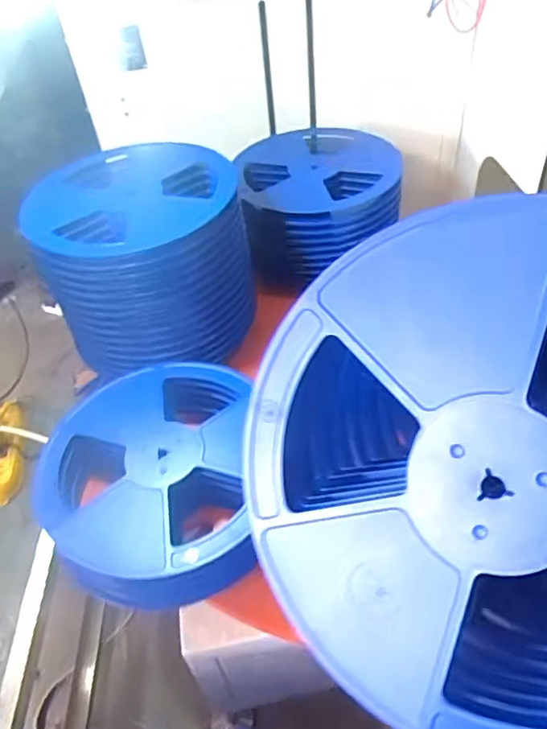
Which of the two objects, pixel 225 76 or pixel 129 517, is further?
pixel 225 76

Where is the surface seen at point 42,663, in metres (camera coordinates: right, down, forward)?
(-0.454, 0.587, 1.149)

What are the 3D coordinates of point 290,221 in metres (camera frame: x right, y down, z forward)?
(0.030, -0.246, 1.008)

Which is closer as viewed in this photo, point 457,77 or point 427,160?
point 457,77

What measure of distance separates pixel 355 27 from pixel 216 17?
0.915 feet

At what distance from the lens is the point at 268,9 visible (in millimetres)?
1107

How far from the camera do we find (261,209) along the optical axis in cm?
99.9

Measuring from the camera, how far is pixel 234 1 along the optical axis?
1.085 metres

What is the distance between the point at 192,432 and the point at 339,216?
47.3cm

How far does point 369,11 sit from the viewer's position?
1.147 meters

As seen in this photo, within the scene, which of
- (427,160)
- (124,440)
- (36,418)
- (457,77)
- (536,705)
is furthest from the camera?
(427,160)

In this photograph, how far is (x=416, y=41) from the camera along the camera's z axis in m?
1.202

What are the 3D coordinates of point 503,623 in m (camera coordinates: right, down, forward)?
(0.168, 0.189, 0.427)

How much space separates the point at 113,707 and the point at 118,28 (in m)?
1.295

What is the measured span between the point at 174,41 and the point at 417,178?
2.253 feet

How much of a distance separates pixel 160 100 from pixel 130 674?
116.8 centimetres

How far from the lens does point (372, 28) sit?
118.0 cm

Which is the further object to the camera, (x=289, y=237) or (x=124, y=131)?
(x=124, y=131)

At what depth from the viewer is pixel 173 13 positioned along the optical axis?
42.47 inches

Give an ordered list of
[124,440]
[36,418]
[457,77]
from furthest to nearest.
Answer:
1. [457,77]
2. [36,418]
3. [124,440]

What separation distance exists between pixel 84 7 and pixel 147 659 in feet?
4.157

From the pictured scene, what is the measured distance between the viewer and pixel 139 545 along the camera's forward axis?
67.5 centimetres

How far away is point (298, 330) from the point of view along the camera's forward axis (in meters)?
0.387
